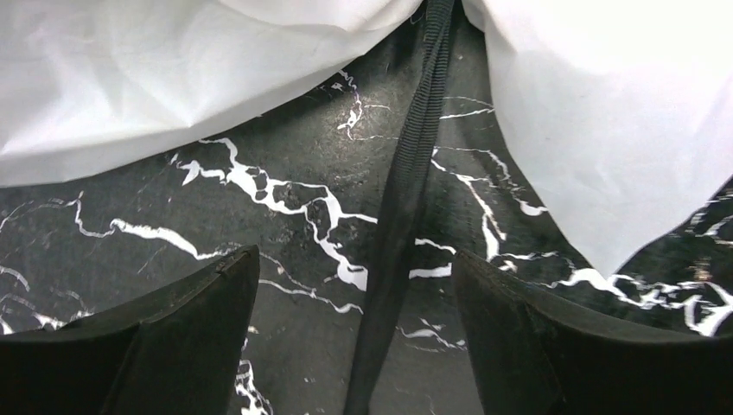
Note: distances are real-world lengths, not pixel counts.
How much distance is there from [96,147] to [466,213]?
0.503 ft

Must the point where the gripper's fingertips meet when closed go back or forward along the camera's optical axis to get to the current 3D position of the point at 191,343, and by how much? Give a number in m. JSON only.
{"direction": "back", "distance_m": 0.057}

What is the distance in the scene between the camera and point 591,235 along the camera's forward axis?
128 millimetres

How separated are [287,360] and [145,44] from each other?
0.507 ft

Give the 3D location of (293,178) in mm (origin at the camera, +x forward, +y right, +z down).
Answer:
(176, -31, -15)

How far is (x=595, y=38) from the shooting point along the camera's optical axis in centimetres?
11.1

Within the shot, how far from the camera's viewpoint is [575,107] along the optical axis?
11.6 centimetres

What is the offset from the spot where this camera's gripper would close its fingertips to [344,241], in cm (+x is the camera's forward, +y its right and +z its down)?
(3.0, -0.5, -0.3)

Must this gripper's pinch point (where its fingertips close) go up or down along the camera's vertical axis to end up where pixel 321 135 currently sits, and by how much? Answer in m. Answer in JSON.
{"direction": "up", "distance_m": 0.052}

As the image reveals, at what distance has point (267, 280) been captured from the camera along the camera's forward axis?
187 millimetres

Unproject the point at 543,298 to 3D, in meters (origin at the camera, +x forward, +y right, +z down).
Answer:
(0.093, 0.046, 0.022)

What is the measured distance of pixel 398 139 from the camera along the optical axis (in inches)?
6.61

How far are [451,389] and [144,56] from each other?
0.194 m

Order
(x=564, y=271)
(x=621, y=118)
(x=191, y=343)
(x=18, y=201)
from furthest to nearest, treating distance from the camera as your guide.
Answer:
(x=18, y=201), (x=564, y=271), (x=621, y=118), (x=191, y=343)

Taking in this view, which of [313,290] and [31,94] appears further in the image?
[313,290]

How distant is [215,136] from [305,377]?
0.427ft

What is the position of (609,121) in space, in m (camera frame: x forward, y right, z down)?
(0.117, 0.079, -0.028)

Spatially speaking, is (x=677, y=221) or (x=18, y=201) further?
(x=18, y=201)

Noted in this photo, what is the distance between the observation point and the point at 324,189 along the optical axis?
17.6 centimetres

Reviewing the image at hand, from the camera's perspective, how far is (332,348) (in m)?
0.190

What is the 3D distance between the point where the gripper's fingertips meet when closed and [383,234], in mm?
31

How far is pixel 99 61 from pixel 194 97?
0.030 metres

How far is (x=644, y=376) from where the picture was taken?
51 millimetres

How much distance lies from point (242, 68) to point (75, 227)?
141mm

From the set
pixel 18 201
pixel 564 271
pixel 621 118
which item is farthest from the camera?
pixel 18 201

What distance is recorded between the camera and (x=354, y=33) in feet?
0.396

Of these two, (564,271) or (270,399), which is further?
(270,399)
